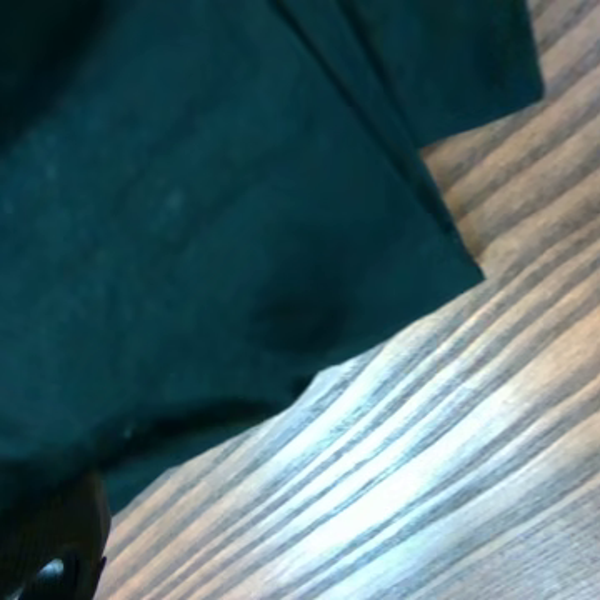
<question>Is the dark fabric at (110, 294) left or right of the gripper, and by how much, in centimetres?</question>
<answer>6.9 centimetres left</answer>
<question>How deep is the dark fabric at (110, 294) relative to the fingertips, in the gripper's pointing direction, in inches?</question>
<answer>2.1 inches</answer>
